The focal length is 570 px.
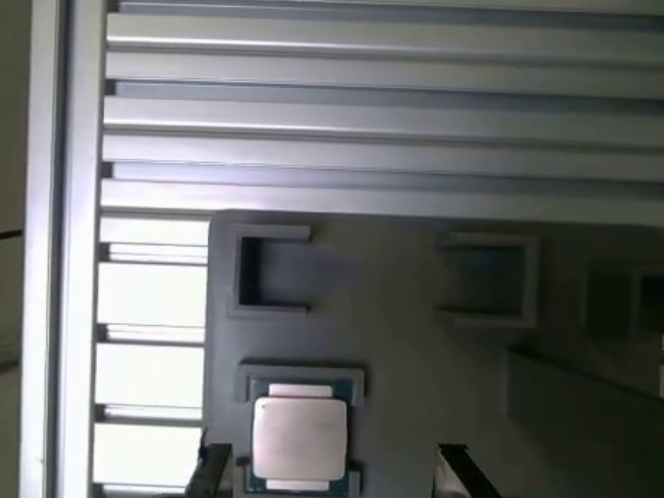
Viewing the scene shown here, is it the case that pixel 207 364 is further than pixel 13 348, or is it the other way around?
pixel 13 348

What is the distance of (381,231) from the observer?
0.897ft

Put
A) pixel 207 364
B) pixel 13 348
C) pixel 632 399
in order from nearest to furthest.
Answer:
pixel 632 399 → pixel 207 364 → pixel 13 348

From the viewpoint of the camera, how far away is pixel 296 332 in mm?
267

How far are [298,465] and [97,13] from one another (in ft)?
0.767

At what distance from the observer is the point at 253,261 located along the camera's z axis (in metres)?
0.263

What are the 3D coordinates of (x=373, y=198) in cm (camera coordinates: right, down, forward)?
(1.9, -2.4, 27.7)

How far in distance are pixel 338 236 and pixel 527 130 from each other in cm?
10.4

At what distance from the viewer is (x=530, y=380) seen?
250mm

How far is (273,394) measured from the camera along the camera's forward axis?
0.830ft

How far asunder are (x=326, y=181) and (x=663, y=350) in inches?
7.19

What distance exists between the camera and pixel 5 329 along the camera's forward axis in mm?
1048

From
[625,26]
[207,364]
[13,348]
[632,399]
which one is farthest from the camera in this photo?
[13,348]

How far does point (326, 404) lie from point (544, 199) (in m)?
0.143

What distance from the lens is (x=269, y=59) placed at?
27.9 centimetres

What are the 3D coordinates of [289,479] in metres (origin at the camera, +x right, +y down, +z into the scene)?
(-0.019, 0.104, 0.250)

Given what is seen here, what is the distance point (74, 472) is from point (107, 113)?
6.98 inches

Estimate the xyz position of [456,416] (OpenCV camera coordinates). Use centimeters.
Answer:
(5.9, 8.0, 27.1)

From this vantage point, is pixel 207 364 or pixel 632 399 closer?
pixel 632 399

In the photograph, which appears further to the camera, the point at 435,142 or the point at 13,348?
the point at 13,348

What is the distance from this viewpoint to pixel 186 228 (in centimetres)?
27.3

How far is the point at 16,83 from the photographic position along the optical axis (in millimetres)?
1069

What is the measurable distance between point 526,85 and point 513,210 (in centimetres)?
6.0
